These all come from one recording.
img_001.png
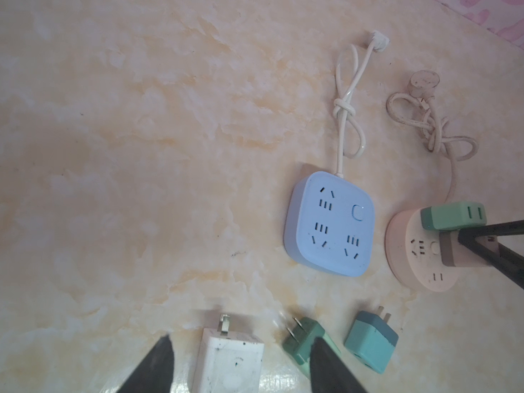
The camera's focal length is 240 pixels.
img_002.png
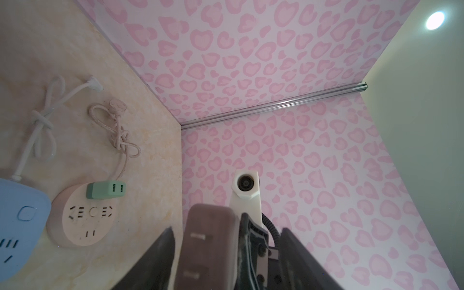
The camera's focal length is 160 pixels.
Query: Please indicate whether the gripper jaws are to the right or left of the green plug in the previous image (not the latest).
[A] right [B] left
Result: B
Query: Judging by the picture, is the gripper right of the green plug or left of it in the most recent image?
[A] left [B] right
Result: B
